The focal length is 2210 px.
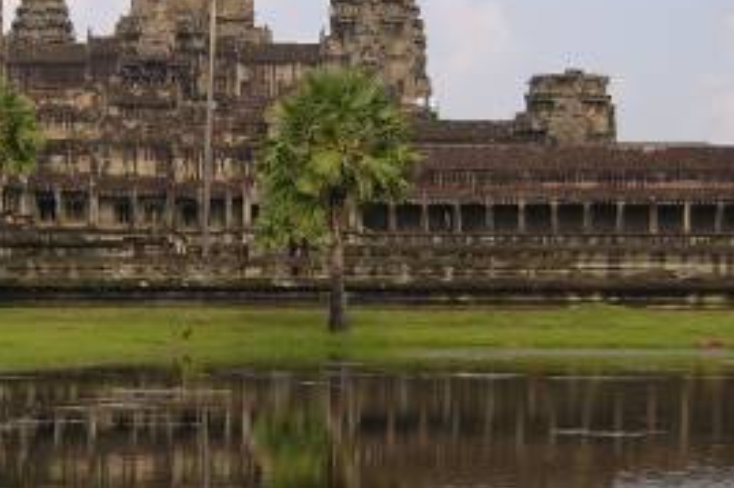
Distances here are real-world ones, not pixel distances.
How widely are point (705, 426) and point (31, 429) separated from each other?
11.7 meters

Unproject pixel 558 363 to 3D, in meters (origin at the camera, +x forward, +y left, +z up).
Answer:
(56.13, -4.80, -3.03)

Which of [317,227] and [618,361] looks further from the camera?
[317,227]

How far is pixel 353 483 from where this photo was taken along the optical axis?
29.9 meters

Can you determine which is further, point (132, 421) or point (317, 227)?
point (317, 227)

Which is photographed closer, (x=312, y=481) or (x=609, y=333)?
(x=312, y=481)

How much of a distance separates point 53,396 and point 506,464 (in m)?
13.9

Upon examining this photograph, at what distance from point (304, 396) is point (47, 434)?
10041 mm

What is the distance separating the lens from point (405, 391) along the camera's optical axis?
153 ft

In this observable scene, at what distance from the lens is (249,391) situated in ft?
152

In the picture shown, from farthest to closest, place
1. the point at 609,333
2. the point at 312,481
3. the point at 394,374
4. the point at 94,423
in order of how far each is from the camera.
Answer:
1. the point at 609,333
2. the point at 394,374
3. the point at 94,423
4. the point at 312,481

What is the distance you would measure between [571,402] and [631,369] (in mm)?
10995

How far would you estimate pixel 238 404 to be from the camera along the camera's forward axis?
42.5m

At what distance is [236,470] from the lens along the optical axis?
3113 centimetres

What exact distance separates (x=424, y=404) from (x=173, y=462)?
11705mm

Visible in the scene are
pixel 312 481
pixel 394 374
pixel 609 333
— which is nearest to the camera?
pixel 312 481

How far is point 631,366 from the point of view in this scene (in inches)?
2182

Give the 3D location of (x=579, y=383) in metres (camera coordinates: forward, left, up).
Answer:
(49.07, -4.67, -3.07)

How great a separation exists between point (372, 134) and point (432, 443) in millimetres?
37632

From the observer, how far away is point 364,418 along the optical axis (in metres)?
39.9

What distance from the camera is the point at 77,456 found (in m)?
32.5

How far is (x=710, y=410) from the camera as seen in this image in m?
42.2

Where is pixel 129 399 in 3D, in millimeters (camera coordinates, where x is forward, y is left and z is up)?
(43400, 4679, -3067)
